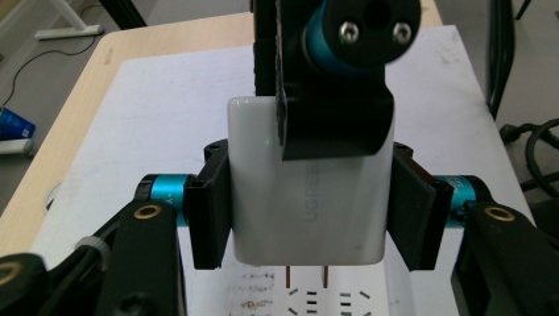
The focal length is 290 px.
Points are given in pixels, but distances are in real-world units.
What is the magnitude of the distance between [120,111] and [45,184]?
5.23 inches

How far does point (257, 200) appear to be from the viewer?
9.0 centimetres

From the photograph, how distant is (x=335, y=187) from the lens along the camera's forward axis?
0.290ft

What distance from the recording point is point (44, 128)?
1.650 meters

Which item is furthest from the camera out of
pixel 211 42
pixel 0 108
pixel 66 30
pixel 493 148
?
pixel 66 30

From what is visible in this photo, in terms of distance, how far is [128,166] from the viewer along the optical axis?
35.2 cm

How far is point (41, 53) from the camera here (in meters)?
2.067

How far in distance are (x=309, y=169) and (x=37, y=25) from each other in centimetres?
312.7

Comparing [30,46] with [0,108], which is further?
[30,46]

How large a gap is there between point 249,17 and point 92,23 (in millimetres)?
2289

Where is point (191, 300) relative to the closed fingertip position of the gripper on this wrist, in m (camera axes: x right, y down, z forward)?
(-0.090, 0.129, 0.148)

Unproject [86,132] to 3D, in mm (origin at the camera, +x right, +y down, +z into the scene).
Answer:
(-274, -37, 402)

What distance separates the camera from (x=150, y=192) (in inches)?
3.28

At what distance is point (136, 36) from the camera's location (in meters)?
0.502

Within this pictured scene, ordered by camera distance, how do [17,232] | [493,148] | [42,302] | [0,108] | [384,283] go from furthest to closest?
[0,108] → [17,232] → [493,148] → [384,283] → [42,302]

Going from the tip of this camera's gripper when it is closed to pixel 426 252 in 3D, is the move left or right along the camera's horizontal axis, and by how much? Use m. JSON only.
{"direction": "right", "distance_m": 0.030}

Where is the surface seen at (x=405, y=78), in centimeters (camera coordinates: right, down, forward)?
(15.2, -9.7, 34.4)

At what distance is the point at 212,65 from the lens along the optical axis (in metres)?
0.419

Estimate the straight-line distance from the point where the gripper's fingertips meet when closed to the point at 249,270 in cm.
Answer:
18.8

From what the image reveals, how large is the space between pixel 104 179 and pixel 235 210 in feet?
1.063

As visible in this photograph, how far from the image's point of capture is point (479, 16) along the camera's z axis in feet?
4.915

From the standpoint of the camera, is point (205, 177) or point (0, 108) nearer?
point (205, 177)

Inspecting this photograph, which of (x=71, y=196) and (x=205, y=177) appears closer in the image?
(x=205, y=177)

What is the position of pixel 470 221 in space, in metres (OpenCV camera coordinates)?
(0.047, 0.016, 0.070)

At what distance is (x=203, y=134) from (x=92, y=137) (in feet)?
0.539

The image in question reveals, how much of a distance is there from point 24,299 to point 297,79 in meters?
0.076

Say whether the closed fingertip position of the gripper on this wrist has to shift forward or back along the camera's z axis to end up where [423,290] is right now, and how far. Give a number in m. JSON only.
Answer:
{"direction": "forward", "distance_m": 0.121}
